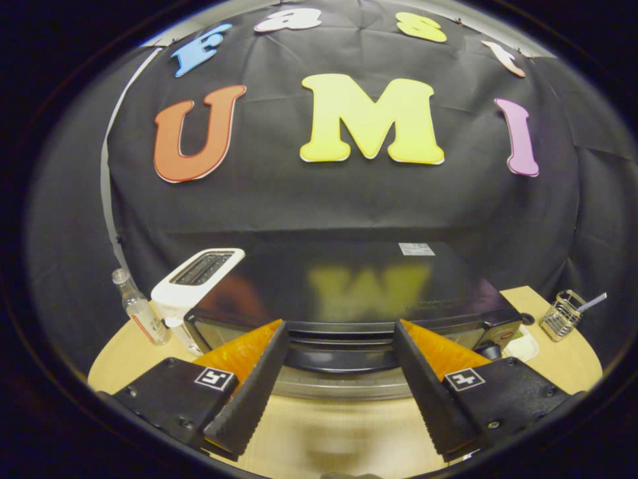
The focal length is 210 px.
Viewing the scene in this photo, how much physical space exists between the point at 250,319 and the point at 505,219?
2.141ft

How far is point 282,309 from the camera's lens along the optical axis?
17.8cm

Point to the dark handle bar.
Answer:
(343, 359)

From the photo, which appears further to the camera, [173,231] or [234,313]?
[173,231]

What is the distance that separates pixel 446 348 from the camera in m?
0.088

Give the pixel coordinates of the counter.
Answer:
(325, 433)

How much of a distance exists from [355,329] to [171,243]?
23.27 inches

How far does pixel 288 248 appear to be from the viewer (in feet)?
1.083

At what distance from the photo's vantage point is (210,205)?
48.6 cm

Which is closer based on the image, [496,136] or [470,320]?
[470,320]

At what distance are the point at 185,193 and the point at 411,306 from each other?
581 millimetres

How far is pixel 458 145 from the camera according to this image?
40.3cm

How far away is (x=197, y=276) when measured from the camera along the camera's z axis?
299 millimetres

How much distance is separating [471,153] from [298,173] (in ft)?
1.463

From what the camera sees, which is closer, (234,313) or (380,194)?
(234,313)

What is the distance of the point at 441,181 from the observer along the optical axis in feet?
1.428

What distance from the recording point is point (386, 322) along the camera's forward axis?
153mm

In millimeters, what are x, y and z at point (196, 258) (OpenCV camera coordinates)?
(-241, 40, 366)

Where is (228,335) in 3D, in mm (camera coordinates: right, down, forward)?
(-85, 99, 164)
